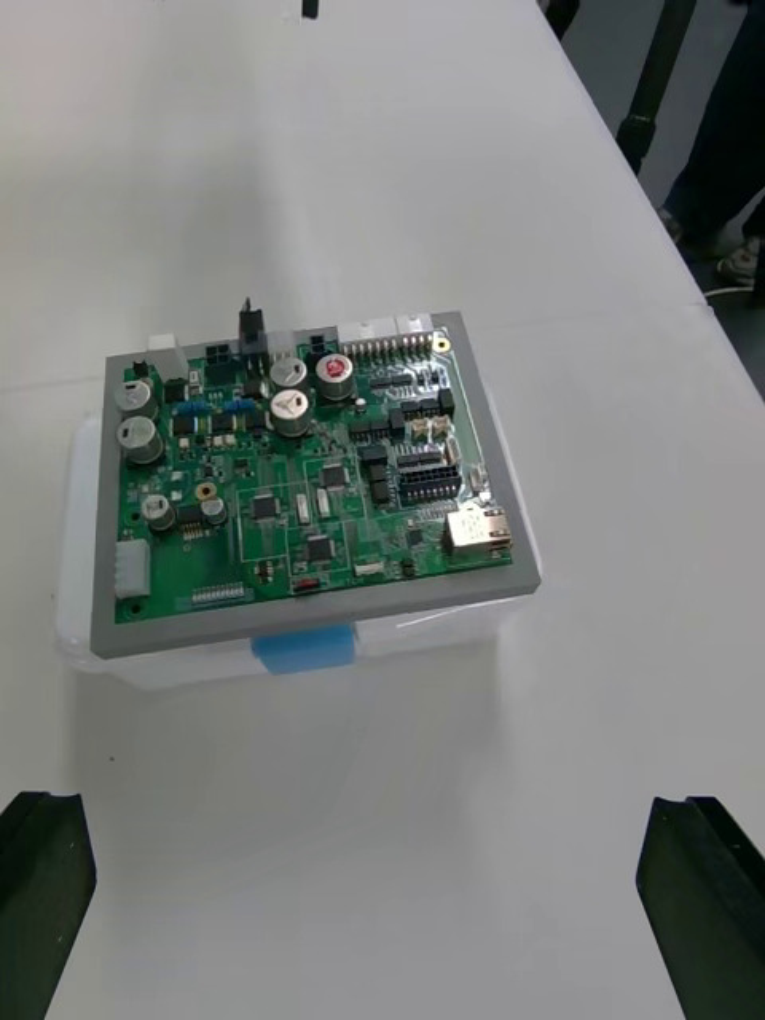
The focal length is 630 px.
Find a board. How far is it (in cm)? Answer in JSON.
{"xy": [402, 472], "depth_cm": 29.2}
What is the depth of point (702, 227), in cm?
162.0
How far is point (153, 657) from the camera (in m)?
0.285
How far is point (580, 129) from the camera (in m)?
0.672
